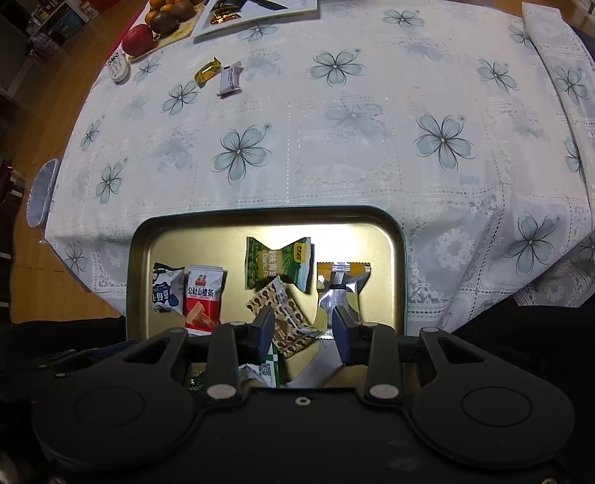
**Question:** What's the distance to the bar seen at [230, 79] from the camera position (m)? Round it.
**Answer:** 0.35 m.

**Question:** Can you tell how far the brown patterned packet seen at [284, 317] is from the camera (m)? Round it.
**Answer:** 0.25 m.

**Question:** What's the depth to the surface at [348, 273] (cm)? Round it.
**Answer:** 27 cm.

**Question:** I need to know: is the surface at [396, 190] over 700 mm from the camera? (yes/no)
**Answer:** No.

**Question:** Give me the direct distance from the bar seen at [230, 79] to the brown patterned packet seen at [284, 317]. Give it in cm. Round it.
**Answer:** 34 cm.

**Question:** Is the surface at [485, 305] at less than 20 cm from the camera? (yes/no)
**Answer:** No.

